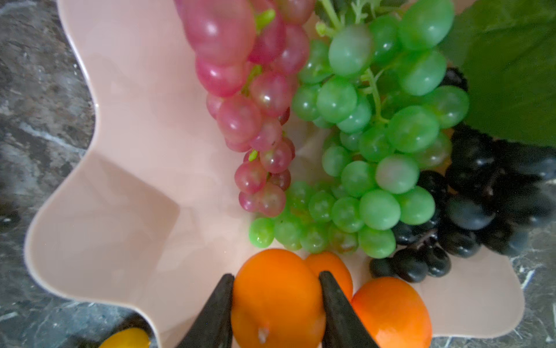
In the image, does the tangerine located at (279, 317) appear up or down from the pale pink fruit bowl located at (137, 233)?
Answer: Down
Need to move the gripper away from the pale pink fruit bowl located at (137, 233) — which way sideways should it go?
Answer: Right
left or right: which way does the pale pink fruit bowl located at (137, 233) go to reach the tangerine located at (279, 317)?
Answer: Right
